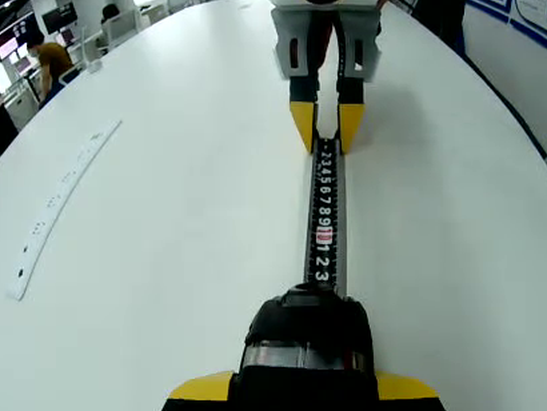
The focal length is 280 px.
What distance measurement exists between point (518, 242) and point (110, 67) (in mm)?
1040

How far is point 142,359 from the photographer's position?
157 mm

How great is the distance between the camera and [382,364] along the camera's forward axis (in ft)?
0.437

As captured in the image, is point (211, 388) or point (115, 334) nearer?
point (211, 388)

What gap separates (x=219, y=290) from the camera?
7.18 inches

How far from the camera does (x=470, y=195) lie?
200 millimetres

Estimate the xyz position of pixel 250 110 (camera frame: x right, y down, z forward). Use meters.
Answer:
(-0.031, -0.115, 0.329)

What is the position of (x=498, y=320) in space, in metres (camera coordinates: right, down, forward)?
(0.146, 0.073, 0.130)

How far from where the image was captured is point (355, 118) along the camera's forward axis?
22.0cm

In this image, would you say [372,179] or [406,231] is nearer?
[406,231]

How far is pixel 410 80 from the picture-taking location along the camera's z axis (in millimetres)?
343

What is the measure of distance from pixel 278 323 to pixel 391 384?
47 mm

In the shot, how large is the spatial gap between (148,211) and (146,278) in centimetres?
7.0

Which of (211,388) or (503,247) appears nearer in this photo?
(211,388)

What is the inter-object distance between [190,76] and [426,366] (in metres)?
0.517

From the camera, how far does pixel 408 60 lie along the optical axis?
397 mm

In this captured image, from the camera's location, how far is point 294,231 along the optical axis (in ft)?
0.667

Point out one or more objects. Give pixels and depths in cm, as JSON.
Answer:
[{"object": "tape measure", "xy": [304, 384], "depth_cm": 6.6}]
